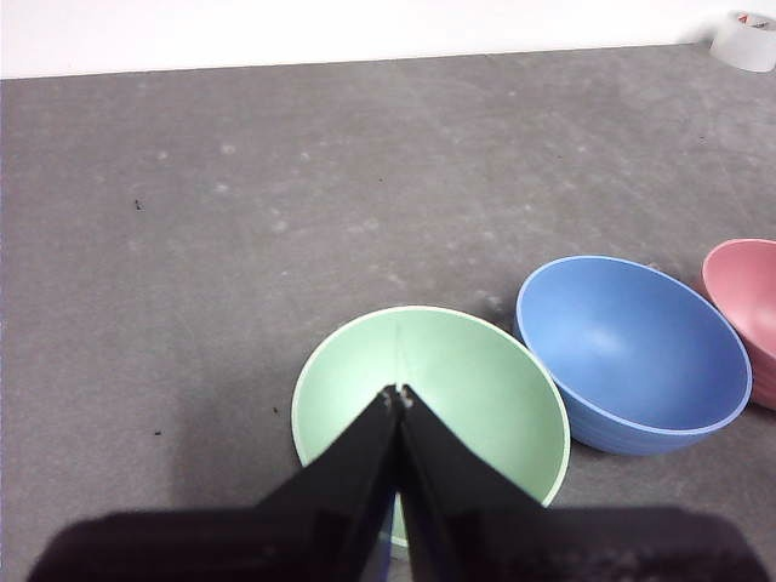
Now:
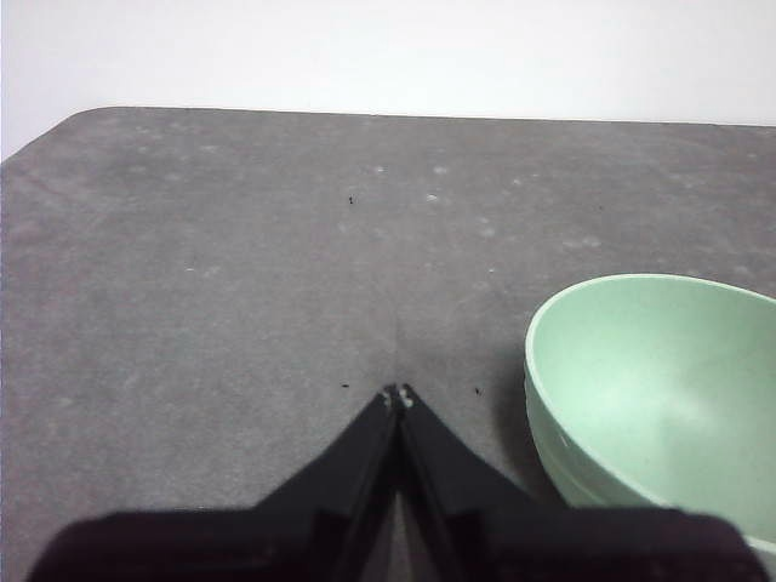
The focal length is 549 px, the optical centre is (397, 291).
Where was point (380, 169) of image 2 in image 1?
[163, 154]
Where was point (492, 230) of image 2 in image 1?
[284, 224]
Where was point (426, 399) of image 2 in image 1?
[232, 429]
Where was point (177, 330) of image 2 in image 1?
out of view
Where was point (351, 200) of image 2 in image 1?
[137, 205]
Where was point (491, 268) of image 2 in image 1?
[284, 271]
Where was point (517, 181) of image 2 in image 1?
[305, 154]
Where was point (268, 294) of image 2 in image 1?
[66, 344]
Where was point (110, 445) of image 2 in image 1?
out of view
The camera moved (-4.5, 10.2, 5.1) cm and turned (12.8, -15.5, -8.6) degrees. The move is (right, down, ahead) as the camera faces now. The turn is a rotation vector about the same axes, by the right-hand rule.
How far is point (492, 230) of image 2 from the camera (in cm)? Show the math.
Same point in image 1: (284, 224)
Lens distortion: small
Without the rotation = (284, 224) rotated by (-12.8, 15.5, 8.6) degrees = (436, 343)
Disparity in y = 343 - 230 = 113 px
Pixels from centre = 343 - 291 = 52 px
Depth = (focal length * move down - pixels from centre * move ahead) / disparity = (549 * 10.2 - 52 * 5.1) / 113 = (5599.8 - 265.2) / 113 = 5334.6 / 113 = 47.2 cm
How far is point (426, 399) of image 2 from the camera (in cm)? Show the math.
Same point in image 1: (232, 429)
Lens distortion: small
Without the rotation = (232, 429) rotated by (-12.8, 15.5, 8.6) degrees = (350, 542)
Disparity in y = 542 - 399 = 143 px
Pixels from centre = 542 - 291 = 251 px
Depth = (focal length * move down - pixels from centre * move ahead) / disparity = (549 * 10.2 - 251 * 5.1) / 143 = (5599.8 - 1280.1) / 143 = 4319.7 / 143 = 30.2 cm
